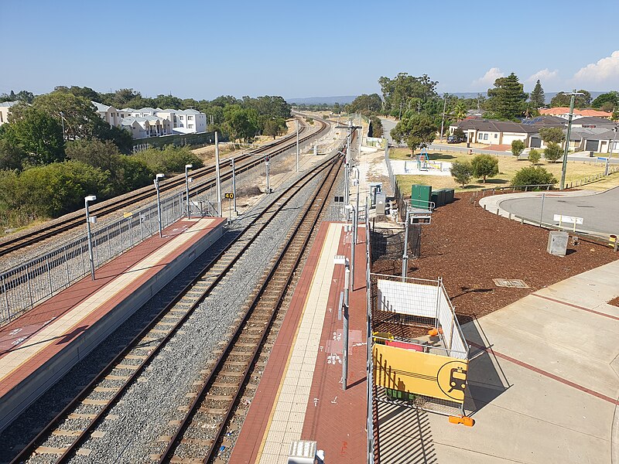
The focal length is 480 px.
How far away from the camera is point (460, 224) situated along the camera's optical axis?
25703 millimetres

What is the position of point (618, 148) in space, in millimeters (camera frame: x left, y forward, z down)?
(-40524, 62844, -11006)

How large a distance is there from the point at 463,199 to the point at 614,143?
41883mm

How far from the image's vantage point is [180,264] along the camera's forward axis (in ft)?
59.2

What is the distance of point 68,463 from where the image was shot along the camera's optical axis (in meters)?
8.29

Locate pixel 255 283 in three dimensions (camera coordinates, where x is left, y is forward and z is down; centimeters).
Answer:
(188, 1672, 179)

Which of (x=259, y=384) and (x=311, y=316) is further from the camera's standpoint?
(x=311, y=316)

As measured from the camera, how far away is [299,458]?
222 inches

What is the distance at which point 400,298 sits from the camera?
14625mm

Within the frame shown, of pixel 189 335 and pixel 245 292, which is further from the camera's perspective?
pixel 245 292

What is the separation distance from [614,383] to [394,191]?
21815mm

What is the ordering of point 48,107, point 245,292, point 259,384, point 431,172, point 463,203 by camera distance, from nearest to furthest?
1. point 259,384
2. point 245,292
3. point 463,203
4. point 431,172
5. point 48,107

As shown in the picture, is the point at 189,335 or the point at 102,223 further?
the point at 102,223

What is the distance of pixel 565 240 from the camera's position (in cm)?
2033

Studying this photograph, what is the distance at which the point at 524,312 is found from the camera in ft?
49.0

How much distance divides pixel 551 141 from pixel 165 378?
6175 cm

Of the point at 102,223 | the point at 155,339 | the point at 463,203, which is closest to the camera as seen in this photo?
the point at 155,339

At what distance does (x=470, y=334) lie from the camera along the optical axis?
1354cm

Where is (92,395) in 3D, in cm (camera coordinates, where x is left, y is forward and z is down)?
(464, 1026, 350)

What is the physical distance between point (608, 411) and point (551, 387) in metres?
1.17

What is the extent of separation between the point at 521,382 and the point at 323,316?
523cm

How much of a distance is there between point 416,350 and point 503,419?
223cm

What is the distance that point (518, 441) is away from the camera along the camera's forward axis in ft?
30.2
